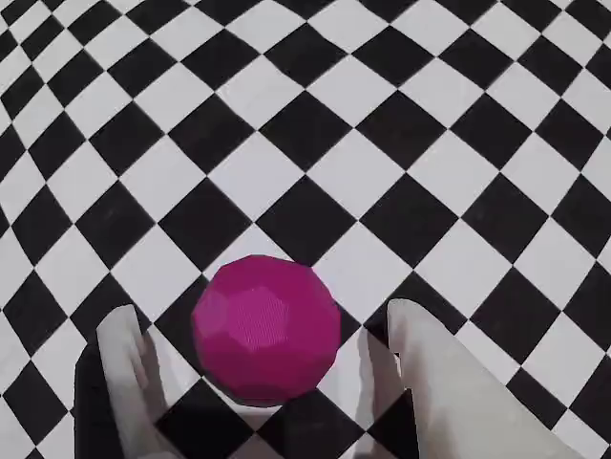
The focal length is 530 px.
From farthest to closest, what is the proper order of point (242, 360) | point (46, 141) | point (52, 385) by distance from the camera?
point (46, 141)
point (52, 385)
point (242, 360)

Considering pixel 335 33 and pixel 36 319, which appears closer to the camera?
pixel 36 319

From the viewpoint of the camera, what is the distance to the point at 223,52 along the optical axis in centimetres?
16.1

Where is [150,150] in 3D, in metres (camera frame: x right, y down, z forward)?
(-0.059, -0.023, 0.149)

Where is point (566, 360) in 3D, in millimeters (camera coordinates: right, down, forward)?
(62, 37, 130)

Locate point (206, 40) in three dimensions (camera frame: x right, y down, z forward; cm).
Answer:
(-4.6, -6.3, 16.3)

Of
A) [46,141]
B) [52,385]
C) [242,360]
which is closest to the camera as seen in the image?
[242,360]

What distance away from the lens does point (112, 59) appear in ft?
0.528

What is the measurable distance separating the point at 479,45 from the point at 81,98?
0.139 m

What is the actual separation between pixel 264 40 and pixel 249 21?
0.011 meters

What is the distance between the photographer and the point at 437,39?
0.164m

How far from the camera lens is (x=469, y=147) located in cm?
15.1

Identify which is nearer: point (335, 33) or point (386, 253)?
point (386, 253)

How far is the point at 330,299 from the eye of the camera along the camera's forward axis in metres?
0.118

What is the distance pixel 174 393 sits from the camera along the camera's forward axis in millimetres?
127

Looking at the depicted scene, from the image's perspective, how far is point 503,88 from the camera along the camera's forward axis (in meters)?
0.158

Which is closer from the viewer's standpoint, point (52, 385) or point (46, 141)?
point (52, 385)

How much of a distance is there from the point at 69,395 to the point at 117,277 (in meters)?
0.040

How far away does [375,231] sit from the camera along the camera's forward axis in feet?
0.466

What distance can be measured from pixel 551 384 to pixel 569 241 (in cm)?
4.2

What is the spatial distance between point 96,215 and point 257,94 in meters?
0.062

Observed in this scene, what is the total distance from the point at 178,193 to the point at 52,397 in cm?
7.4

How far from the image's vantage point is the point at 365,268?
5.46 inches
